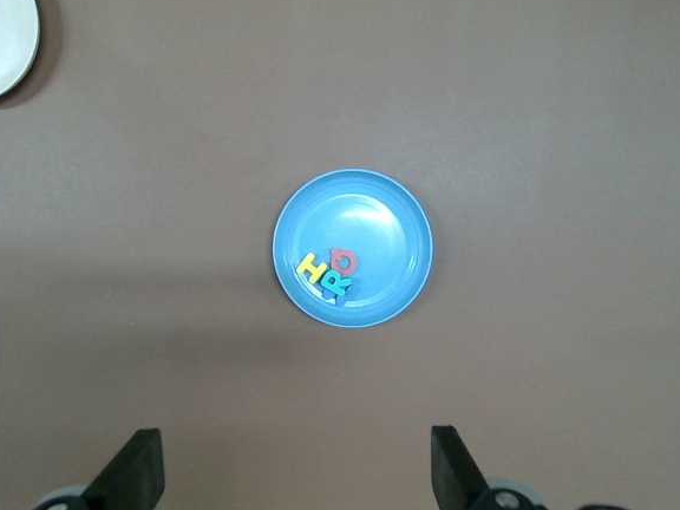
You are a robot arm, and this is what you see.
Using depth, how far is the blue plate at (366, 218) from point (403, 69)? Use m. roughly 0.190 metres
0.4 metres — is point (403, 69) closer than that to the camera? no
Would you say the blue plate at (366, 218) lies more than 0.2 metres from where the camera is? yes
